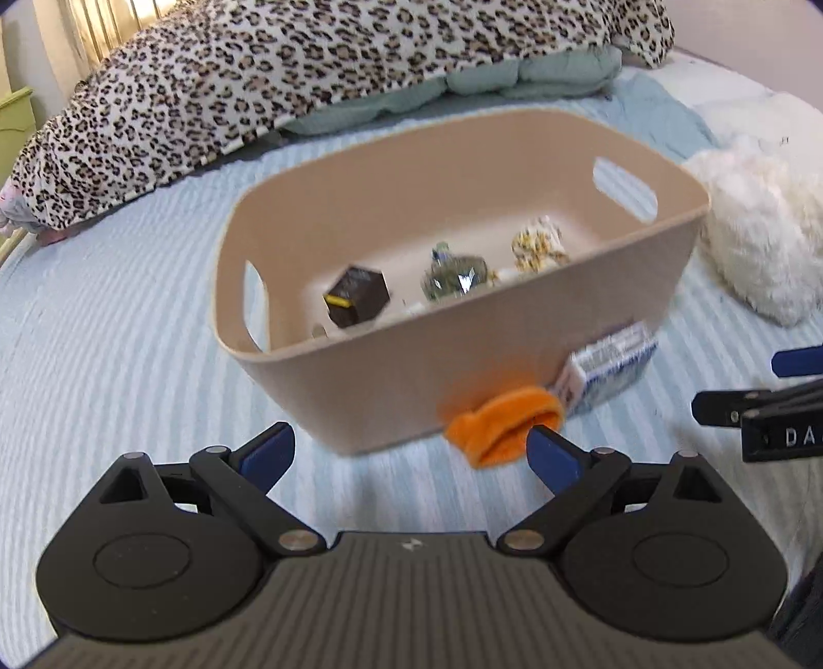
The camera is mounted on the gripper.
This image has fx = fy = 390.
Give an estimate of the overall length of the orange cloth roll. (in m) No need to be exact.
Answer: about 0.06 meters
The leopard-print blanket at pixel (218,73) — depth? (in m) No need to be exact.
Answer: about 0.45 meters
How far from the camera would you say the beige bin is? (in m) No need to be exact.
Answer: about 0.32 meters
